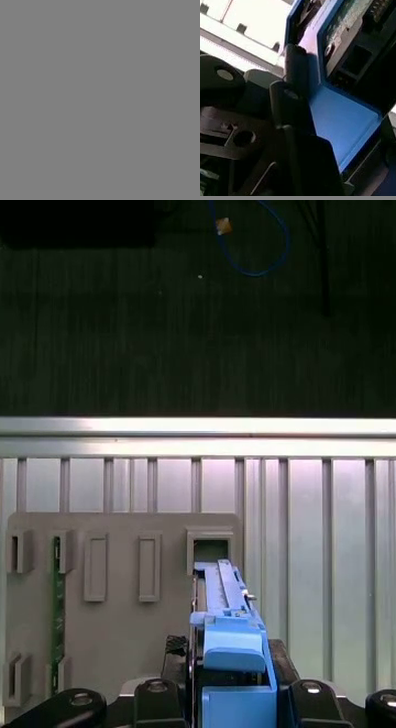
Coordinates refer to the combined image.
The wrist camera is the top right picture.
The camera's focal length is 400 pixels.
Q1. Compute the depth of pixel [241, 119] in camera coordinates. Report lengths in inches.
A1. 4.4 in

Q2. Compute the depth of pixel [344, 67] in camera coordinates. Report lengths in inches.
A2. 5.0 in

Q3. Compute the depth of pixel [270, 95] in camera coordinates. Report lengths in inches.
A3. 4.6 in

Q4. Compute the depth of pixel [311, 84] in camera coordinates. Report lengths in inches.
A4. 5.4 in

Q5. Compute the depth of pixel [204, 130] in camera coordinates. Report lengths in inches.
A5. 4.2 in

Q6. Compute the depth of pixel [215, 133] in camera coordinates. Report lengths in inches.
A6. 4.3 in

